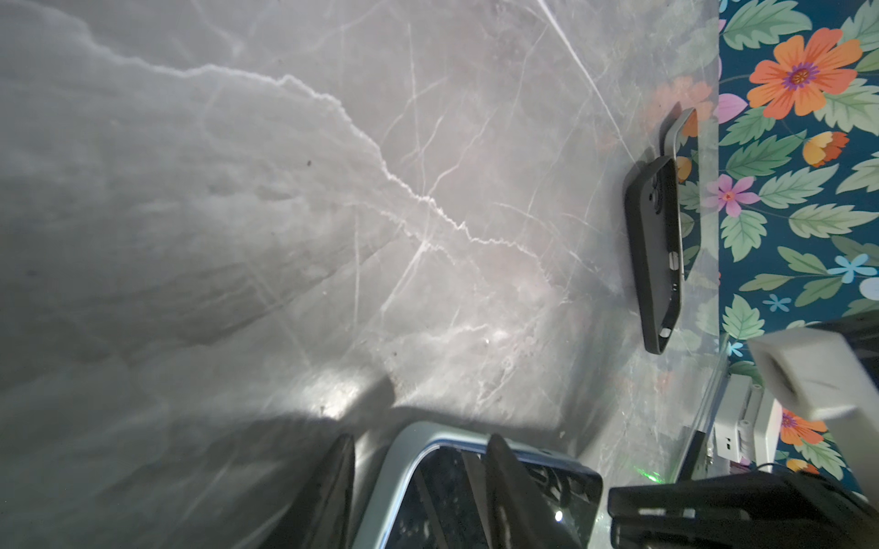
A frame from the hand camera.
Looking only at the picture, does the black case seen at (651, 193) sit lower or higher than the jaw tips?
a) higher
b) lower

a) higher

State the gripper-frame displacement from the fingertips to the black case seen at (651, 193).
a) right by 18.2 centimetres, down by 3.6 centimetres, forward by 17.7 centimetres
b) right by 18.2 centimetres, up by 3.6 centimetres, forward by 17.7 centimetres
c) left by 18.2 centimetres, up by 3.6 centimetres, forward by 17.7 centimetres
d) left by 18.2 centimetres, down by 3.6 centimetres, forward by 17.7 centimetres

b) right by 18.2 centimetres, up by 3.6 centimetres, forward by 17.7 centimetres

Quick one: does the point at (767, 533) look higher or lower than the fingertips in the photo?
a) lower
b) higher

a) lower

